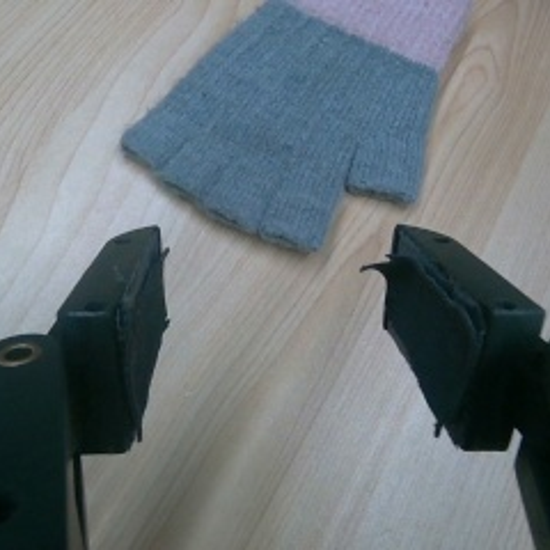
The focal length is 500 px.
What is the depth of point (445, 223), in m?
0.20
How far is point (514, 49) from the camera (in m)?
0.24
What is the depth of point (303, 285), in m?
0.19
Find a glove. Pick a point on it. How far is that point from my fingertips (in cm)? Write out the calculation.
Where the fingertips would meet: pixel (265, 253), depth ≈ 10.8 cm
Glove: pixel (292, 120), depth ≈ 21.2 cm
Forward = object depth - fingertip depth = 21.2 - 10.8 = 10.4 cm
Right of the fingertips ≈ 1.6 cm
Down from the fingertips ≈ -6.1 cm
Distance = sqrt(forward^2 + right^2 + down^2) = sqrt(10.4^2 + 1.6^2 + (-6.1)^2) = 12.2 cm
